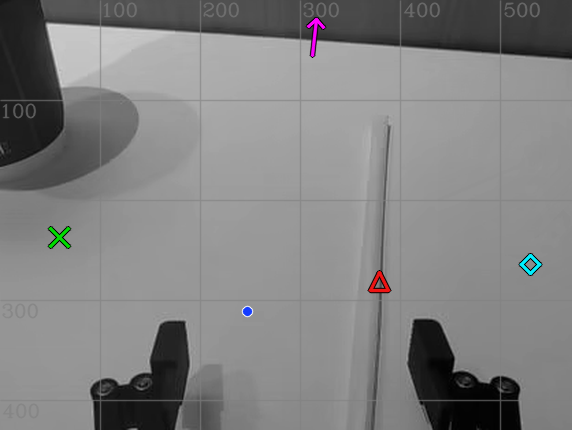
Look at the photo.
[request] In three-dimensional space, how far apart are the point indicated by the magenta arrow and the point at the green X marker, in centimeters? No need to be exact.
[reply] 22
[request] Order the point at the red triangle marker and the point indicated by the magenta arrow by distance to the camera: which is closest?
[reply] point at the red triangle marker
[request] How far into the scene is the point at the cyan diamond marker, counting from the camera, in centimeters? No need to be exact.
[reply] 23
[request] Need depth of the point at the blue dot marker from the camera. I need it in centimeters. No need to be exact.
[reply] 21
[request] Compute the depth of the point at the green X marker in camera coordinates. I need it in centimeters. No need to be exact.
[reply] 24
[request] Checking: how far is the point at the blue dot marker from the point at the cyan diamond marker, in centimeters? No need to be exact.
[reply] 12
